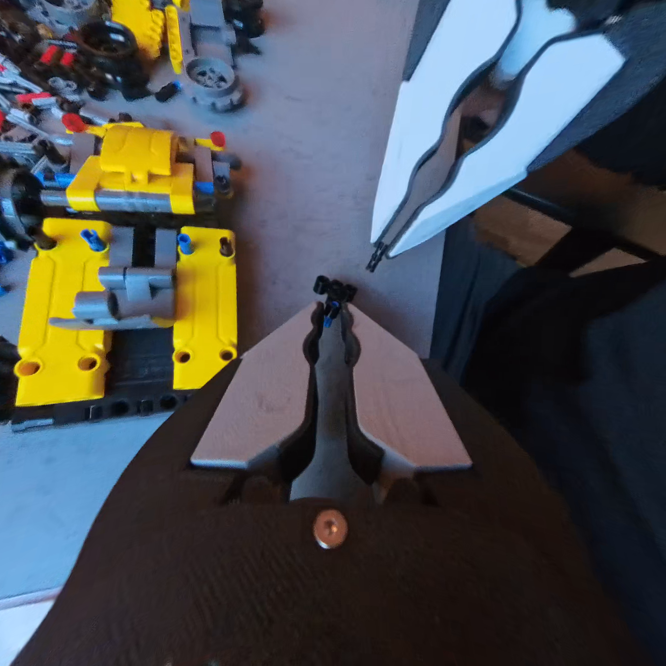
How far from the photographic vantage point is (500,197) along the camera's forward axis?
1212 millimetres

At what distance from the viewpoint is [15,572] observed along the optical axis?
0.351 feet

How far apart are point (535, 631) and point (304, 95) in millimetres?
286

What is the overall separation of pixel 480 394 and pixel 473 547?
227 millimetres

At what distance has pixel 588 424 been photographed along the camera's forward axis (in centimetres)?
17.6

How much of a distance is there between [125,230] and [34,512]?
0.119m

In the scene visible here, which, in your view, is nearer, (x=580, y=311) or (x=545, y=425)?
(x=545, y=425)

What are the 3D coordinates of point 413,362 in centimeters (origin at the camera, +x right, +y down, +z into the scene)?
(2.7, 1.0, 9.3)

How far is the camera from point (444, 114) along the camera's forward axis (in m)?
0.112

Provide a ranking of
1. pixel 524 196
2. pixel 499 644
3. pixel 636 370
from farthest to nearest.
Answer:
pixel 524 196, pixel 636 370, pixel 499 644

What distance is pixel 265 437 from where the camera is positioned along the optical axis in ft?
0.229

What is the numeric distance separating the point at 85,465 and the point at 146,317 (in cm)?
7.4

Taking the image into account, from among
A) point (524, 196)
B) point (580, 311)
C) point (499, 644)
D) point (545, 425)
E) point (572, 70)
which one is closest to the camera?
point (499, 644)

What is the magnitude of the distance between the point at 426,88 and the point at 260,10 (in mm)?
205

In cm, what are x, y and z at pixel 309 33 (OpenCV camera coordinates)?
(-2.0, -25.1, 23.5)

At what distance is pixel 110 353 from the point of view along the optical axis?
0.365 feet

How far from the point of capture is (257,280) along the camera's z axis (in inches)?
6.39

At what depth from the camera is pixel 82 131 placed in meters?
0.138

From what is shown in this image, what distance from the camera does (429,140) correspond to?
0.116m

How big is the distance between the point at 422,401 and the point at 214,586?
6.0cm

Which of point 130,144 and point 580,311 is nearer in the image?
point 130,144

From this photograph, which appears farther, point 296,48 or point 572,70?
point 296,48

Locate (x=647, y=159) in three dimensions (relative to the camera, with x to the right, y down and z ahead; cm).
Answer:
(26.0, -14.3, 23.2)
